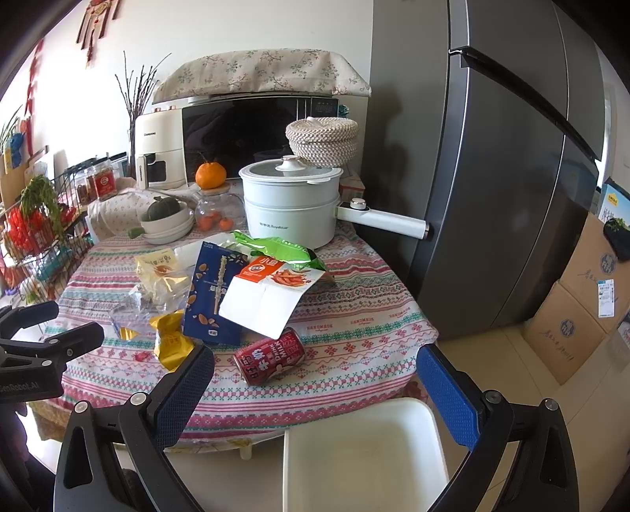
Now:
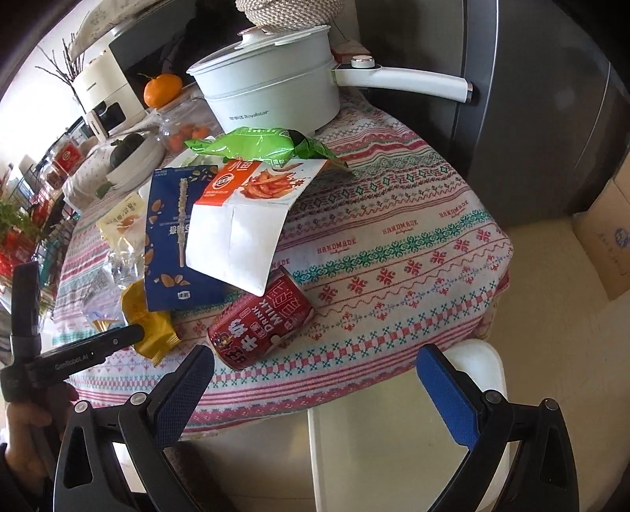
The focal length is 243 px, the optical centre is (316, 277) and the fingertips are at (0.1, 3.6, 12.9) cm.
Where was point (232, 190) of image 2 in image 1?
[264, 276]
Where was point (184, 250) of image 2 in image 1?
[219, 304]
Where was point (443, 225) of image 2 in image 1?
[391, 322]
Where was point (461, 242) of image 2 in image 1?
[401, 331]
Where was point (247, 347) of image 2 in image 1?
[261, 367]
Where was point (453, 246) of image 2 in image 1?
[395, 333]
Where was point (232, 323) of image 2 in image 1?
[255, 351]
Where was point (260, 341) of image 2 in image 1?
[270, 365]
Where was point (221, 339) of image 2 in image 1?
[246, 358]
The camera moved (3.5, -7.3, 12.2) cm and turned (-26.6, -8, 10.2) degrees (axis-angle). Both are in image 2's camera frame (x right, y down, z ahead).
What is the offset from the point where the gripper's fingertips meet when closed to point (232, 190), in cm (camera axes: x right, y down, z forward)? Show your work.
In image 1: (264, 276)
Lens distortion: too large to triangulate
Estimated depth ≈ 20.4 cm
Right of the camera ≈ -7.8 cm
Down from the camera ≈ -7.9 cm
From the fingertips = (right, down, depth) - fingertips = (-7.8, -7.9, 20.4) - (0.1, 3.6, 12.9) = (-7.9, -11.5, 7.5) cm
Between the fingers? no
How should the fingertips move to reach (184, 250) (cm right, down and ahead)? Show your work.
In image 1: (219, 304)
Lens distortion: too large to triangulate
Estimated depth ≈ 22.8 cm
Right of the camera ≈ -13.9 cm
Down from the camera ≈ -2.8 cm
From the fingertips = (right, down, depth) - fingertips = (-13.9, -2.8, 22.8) - (0.1, 3.6, 12.9) = (-14.0, -6.4, 9.9) cm
Between the fingers? no
